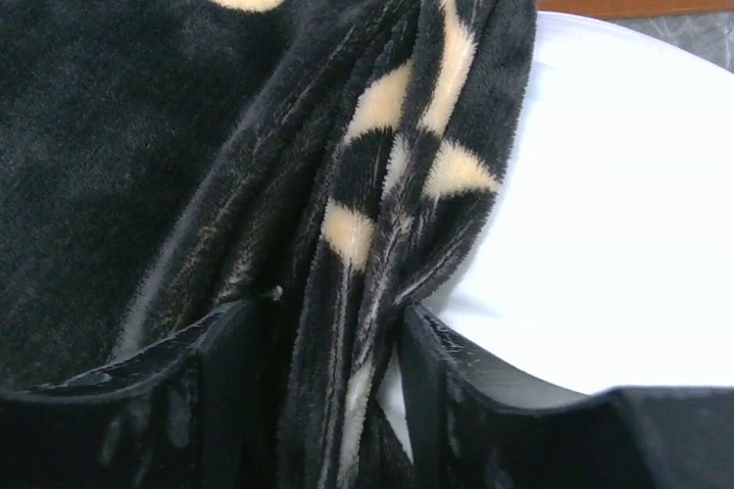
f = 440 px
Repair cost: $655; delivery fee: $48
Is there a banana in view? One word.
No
Tell me the sideways distance I'd have to cover to line up with the spot near (649,204). (Unit: cm)
right by 10.9 centimetres
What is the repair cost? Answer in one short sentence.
The repair cost is $655.
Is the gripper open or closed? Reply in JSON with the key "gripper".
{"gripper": "closed"}
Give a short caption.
Gripper pinching dark, cream-patterned plush fabric
